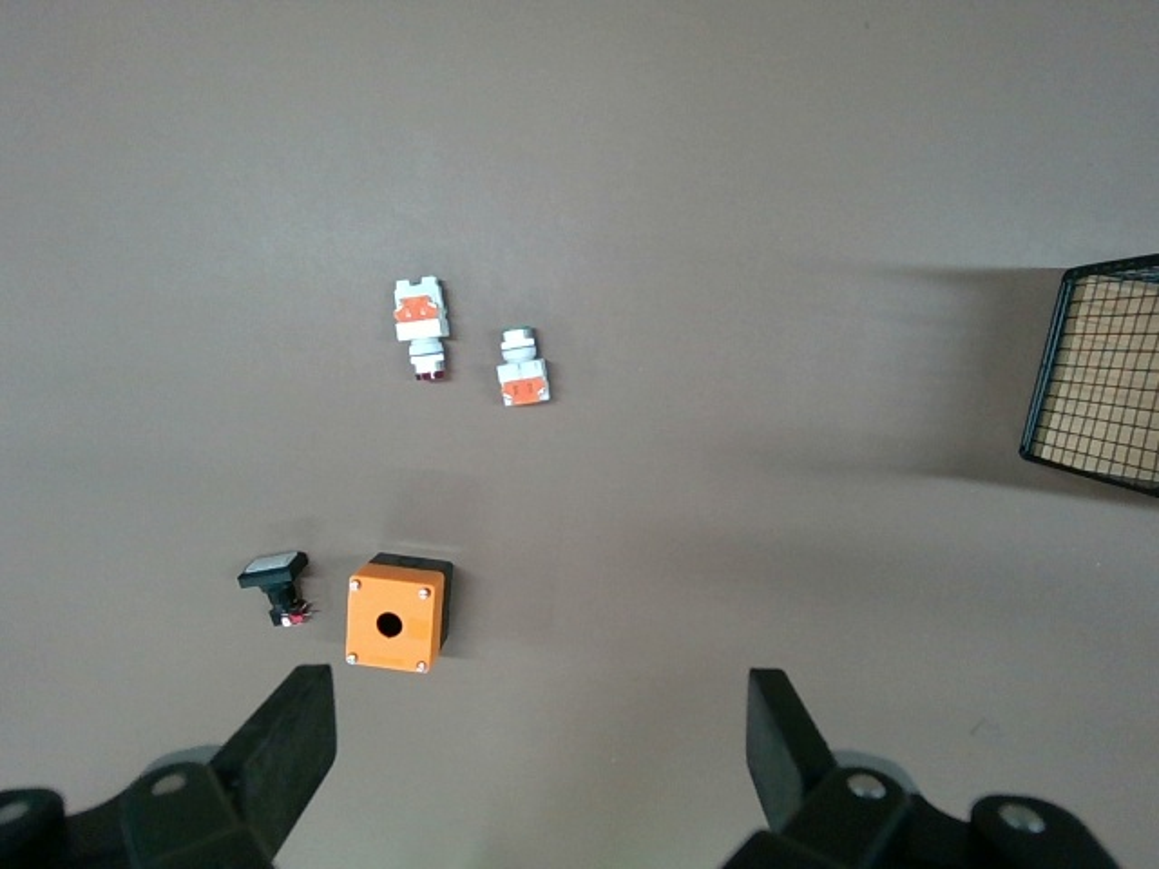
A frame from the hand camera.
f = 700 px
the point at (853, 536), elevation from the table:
0.0 in
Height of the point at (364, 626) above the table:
2.4 in
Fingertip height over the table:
17.6 in
